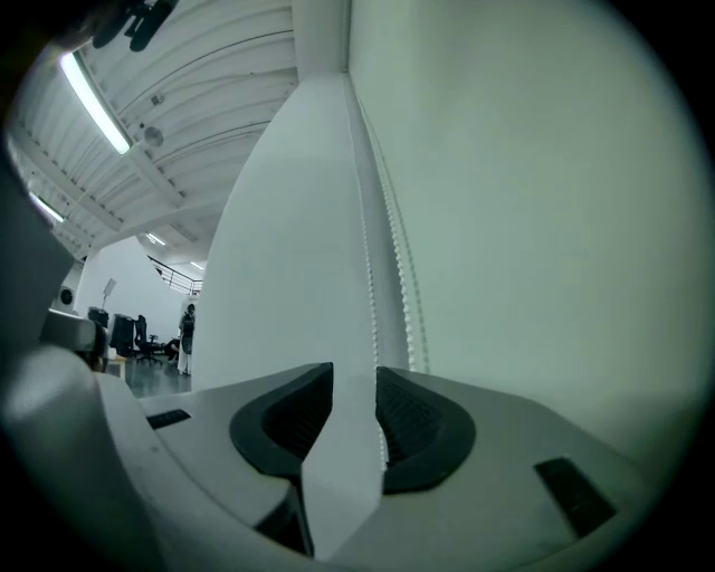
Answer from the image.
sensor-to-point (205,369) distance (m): 0.130
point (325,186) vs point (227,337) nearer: point (227,337)
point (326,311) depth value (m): 0.156
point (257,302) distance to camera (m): 0.156
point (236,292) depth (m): 0.157
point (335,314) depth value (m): 0.155
